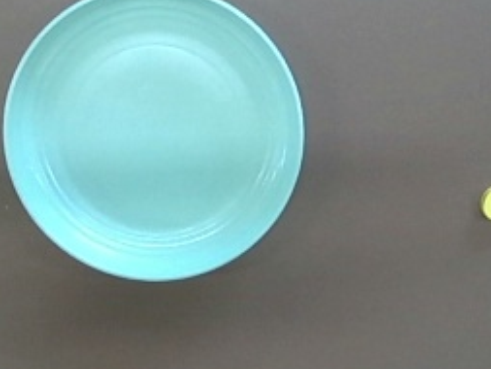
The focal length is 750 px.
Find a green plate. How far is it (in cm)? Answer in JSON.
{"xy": [154, 111], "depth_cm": 50.9}
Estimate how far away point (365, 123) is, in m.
0.52
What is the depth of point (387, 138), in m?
0.52
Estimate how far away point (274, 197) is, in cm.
50.6
